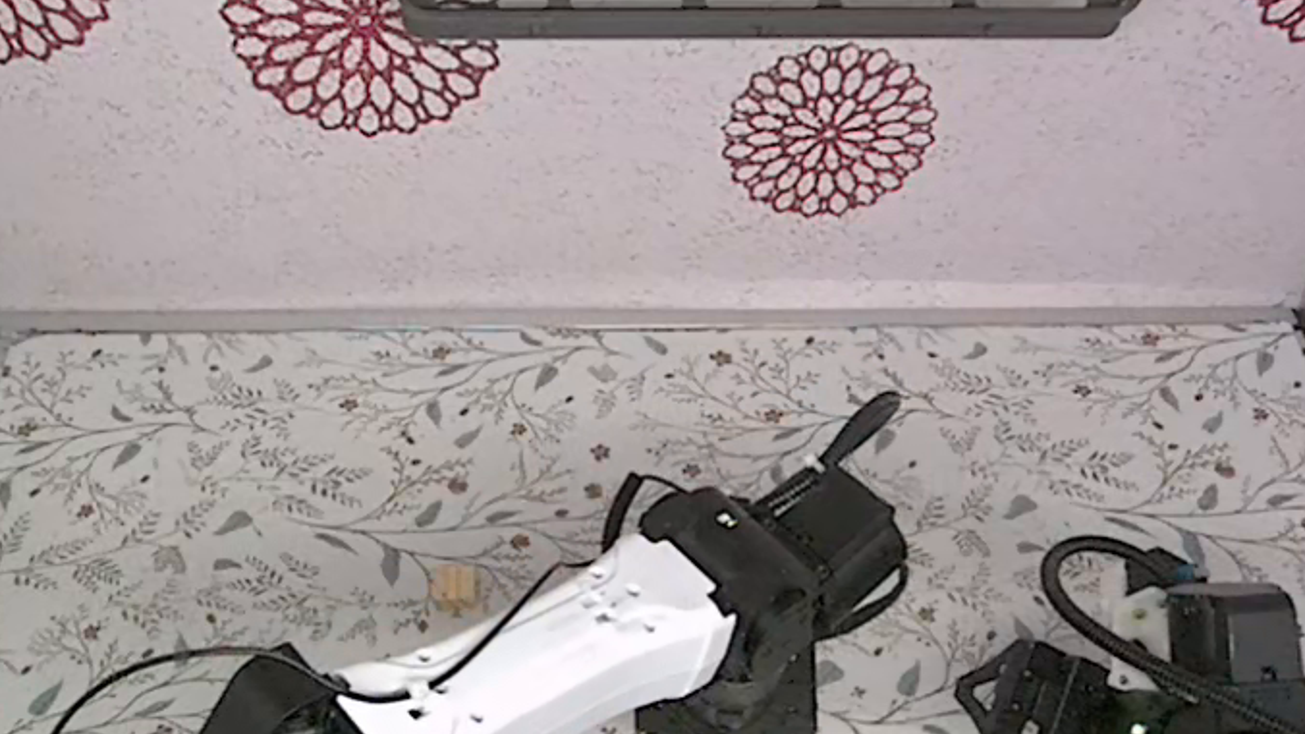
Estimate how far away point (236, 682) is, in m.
0.54
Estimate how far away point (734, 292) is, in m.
1.27
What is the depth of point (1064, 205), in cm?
120.9
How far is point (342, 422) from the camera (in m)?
1.18
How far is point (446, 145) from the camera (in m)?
1.15
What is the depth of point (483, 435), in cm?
116.7
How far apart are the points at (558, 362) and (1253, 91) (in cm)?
58.9
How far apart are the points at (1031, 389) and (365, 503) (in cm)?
55.8
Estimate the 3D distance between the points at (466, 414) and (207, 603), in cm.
26.0
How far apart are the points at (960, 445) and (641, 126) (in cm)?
36.2
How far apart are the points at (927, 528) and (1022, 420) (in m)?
0.14
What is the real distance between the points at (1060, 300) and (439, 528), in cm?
59.7
